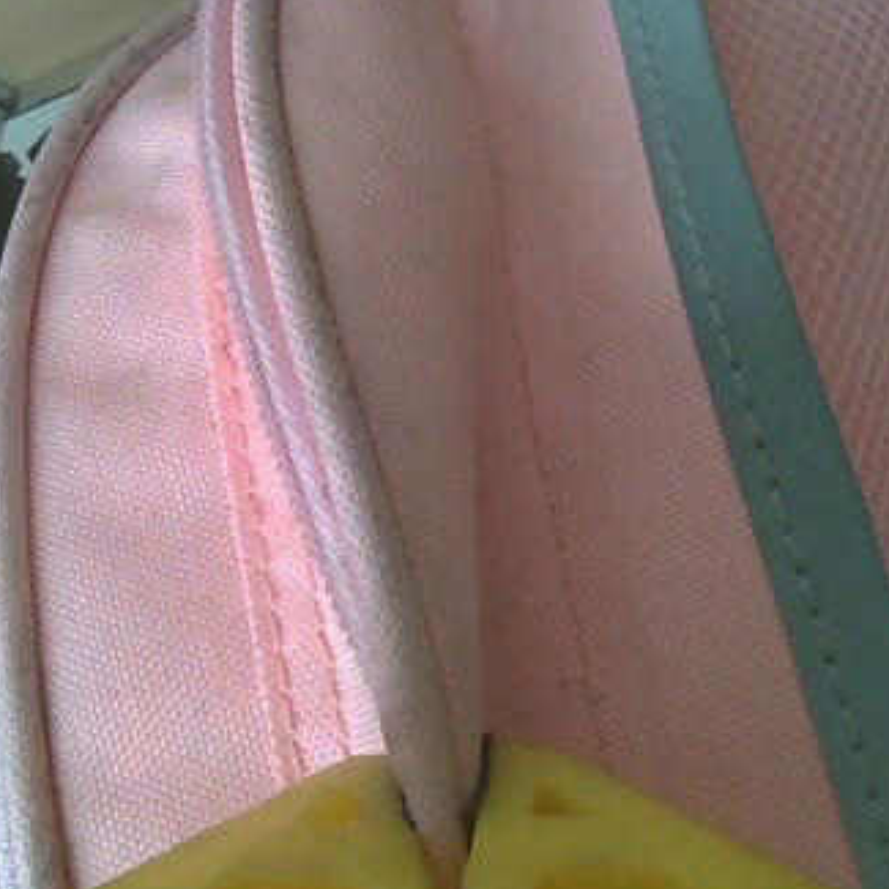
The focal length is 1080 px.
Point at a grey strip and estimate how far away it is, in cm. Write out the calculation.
Pixel: (865, 690)
Opposite edges: (729, 444), (831, 412)
Apparent span = sqrt((831 - 729)^2 + (444 - 412)^2) = 107 px
True span: about 1.1 cm
Distance from the camera = focal length * true span / apparent span = 1080 * 1.1 / 107 = 11.1 cm
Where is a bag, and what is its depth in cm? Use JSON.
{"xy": [378, 419], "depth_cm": 9.9}
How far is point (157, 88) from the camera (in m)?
0.143
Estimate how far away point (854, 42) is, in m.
0.130
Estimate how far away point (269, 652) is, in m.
0.108
